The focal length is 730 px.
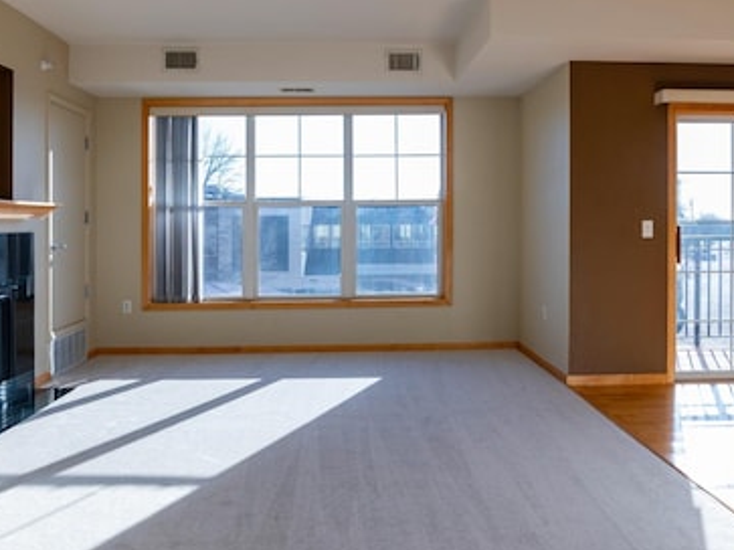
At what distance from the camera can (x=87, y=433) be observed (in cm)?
403

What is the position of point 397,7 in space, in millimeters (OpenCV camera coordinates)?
(202, -1773, 4744)

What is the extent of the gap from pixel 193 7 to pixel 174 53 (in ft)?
3.36

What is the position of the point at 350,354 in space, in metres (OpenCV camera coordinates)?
(-0.14, 0.69, 6.38)

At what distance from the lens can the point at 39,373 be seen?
526 cm

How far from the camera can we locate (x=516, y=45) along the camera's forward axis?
15.1 feet

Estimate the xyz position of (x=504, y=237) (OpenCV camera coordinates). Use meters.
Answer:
(1.26, -0.34, 6.64)

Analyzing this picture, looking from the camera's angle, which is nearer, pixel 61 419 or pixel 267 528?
pixel 267 528

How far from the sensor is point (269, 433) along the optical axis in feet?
13.2

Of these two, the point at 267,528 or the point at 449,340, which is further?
the point at 449,340

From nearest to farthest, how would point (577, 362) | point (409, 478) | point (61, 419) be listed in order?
1. point (409, 478)
2. point (61, 419)
3. point (577, 362)

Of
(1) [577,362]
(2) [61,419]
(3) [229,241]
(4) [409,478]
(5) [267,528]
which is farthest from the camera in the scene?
(3) [229,241]

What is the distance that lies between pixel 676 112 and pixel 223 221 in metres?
3.86

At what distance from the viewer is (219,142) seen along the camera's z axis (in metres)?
6.56

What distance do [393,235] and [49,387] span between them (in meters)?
3.11

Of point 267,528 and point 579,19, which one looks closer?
point 267,528

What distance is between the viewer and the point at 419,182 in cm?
668

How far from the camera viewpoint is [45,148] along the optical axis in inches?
208

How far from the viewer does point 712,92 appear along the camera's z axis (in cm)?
502

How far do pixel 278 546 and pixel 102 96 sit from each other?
4906 mm

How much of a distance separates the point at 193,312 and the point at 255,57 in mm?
2295

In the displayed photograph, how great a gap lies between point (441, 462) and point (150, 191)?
4.01 m

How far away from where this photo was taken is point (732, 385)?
5.17m
